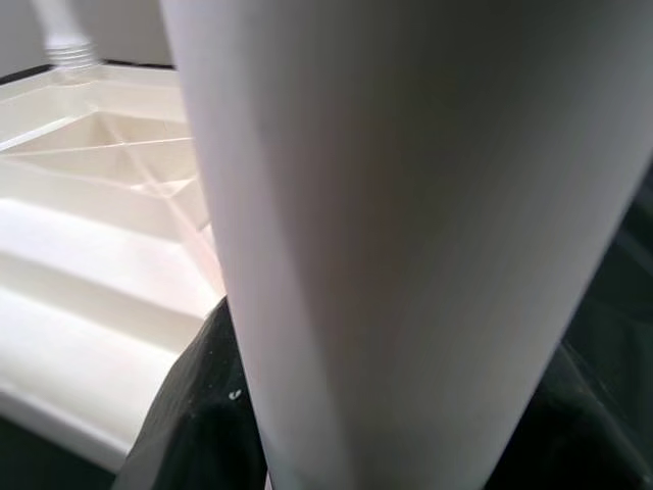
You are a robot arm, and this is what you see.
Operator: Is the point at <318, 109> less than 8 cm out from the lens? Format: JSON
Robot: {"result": true}
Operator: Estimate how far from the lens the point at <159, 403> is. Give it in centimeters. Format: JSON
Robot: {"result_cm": 6.1}
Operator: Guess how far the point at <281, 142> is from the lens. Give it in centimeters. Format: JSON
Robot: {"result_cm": 4.4}
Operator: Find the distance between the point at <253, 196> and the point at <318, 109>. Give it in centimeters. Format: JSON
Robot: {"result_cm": 1.4}
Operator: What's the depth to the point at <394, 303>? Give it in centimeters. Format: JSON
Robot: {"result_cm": 5.2}
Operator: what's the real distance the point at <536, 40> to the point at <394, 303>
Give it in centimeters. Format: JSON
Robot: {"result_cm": 3.2}
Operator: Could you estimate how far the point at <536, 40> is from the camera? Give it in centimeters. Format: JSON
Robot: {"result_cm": 3.8}
